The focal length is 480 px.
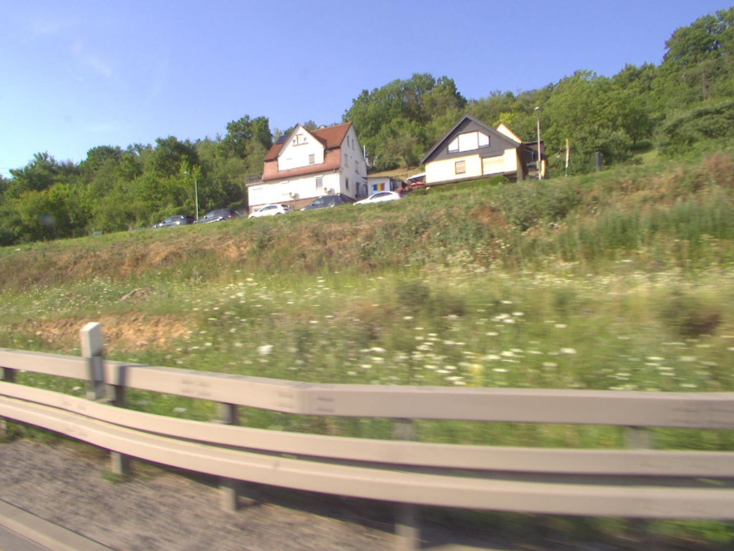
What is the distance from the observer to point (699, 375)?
5.25 metres

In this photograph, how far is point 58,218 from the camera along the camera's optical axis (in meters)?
67.4

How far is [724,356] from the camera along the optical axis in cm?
636

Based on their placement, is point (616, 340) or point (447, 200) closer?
point (616, 340)

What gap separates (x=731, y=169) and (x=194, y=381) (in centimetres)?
2193

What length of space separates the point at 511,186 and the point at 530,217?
23.3 ft

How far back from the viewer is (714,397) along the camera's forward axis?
548cm

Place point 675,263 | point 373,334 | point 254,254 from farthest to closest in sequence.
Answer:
point 254,254, point 675,263, point 373,334

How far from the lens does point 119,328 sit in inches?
520

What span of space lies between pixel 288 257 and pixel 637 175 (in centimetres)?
1703

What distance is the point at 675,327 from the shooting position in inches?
281

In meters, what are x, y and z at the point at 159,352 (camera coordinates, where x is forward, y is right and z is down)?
(9.51, -4.16, 1.48)

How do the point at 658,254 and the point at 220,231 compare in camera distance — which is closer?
the point at 658,254

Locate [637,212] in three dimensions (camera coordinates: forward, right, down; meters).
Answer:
(18.06, 9.80, -2.18)

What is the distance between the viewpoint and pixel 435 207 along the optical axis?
1109 inches

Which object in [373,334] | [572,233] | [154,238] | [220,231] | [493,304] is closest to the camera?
[493,304]

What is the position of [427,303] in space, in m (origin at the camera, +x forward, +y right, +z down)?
(8.61, 1.06, 0.47)

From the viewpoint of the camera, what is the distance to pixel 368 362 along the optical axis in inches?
284

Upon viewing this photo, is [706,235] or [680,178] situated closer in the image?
[706,235]

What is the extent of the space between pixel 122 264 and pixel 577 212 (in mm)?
29527

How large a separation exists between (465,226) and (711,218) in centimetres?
964

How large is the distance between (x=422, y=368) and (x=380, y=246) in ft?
62.6

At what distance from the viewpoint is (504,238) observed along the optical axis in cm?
2109
